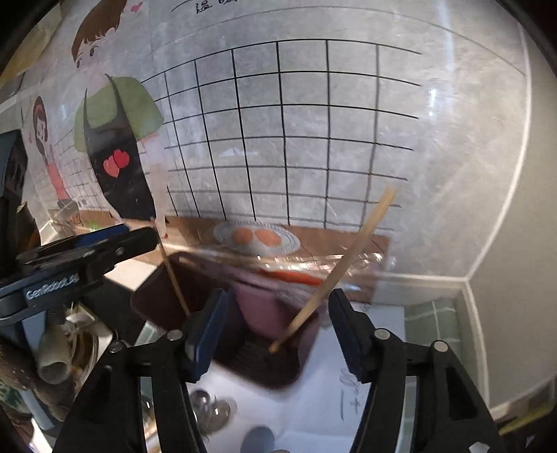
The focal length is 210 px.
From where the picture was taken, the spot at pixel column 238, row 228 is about 268 mm away.
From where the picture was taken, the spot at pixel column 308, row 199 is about 216 mm away.
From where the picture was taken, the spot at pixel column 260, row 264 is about 291 mm away.
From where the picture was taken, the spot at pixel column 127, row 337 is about 248 mm away.
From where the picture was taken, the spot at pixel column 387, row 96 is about 130 mm away.
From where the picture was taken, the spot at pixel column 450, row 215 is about 176 mm away.
